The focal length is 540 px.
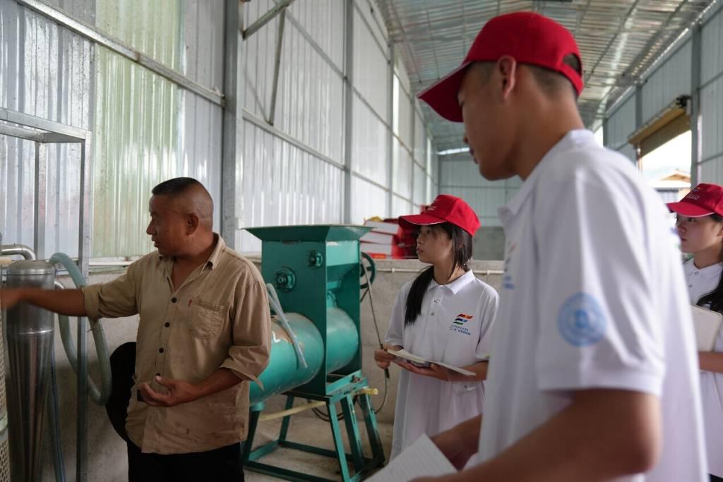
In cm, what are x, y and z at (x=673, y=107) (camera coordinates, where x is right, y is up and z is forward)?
(684, 292, 1180)

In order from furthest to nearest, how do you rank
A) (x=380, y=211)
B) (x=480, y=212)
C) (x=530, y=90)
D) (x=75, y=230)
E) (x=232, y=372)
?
(x=480, y=212) > (x=380, y=211) > (x=75, y=230) > (x=232, y=372) > (x=530, y=90)

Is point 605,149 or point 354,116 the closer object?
point 605,149

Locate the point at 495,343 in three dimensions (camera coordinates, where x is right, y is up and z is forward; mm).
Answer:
(205, -157, 826)

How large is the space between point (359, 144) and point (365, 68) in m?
1.59

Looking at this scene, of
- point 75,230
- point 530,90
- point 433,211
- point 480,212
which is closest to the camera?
point 530,90

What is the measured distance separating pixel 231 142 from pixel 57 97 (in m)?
2.09

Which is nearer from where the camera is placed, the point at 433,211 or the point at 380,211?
the point at 433,211

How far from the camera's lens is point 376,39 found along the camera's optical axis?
11.3m

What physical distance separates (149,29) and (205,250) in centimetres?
245

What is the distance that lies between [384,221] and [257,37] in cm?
251

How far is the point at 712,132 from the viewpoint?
416 inches

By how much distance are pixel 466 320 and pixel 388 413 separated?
265 centimetres

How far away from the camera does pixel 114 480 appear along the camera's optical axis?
320cm

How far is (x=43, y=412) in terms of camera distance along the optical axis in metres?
2.10

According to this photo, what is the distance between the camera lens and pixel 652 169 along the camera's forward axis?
14.8 metres

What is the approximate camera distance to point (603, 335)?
0.61m

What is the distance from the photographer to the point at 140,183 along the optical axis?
3.79 meters

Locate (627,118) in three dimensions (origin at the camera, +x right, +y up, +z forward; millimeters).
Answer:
(8339, 3832, 16906)

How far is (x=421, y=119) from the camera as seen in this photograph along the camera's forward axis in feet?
66.3

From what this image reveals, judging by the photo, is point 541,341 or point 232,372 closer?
point 541,341

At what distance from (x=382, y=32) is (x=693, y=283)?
426 inches

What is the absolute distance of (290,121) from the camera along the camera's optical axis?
22.0ft
